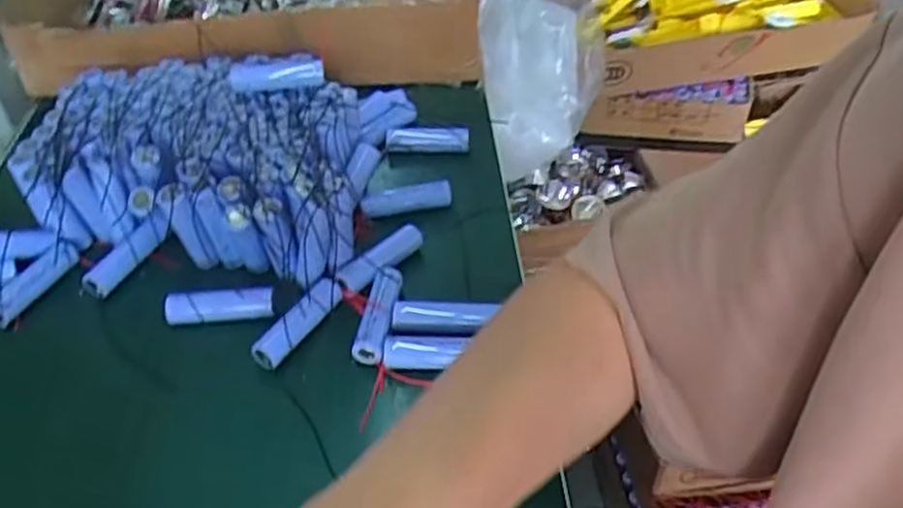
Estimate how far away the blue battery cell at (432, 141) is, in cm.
60.6
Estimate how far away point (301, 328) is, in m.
0.432
